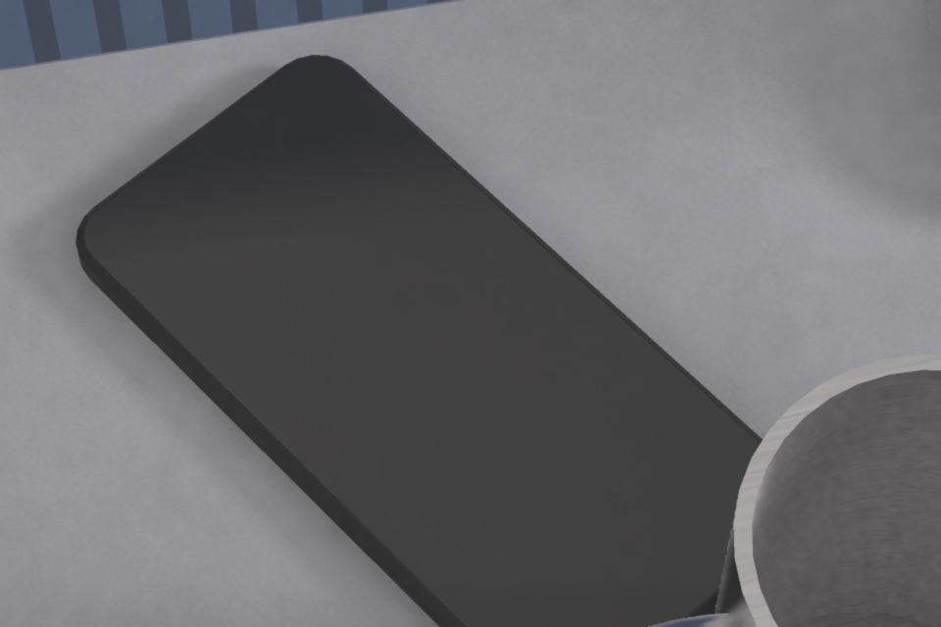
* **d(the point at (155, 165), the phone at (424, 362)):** 7.6 centimetres
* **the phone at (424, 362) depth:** 59.9 centimetres
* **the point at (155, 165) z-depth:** 62.3 centimetres
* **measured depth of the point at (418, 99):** 64.2 centimetres
